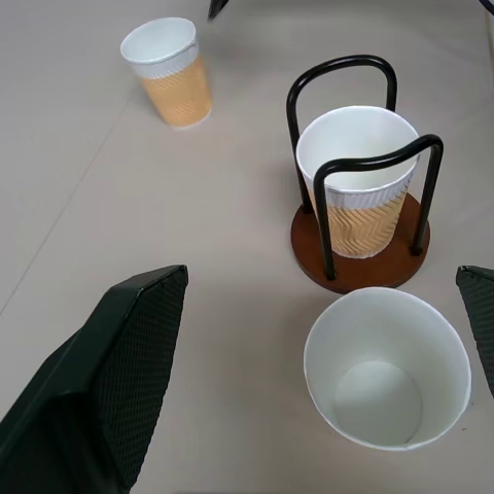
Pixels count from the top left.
Prompt: In this wrist-camera shot, is the holder at (400, 259) to the right or the left of the cup?
Response: Right

Prompt: The holder at (400, 259) remains still. In the picture, must the cup travel down or up to get to it?
Response: Down

Prompt: Does the cup measure over 0.04 m across? True or false?
Response: True

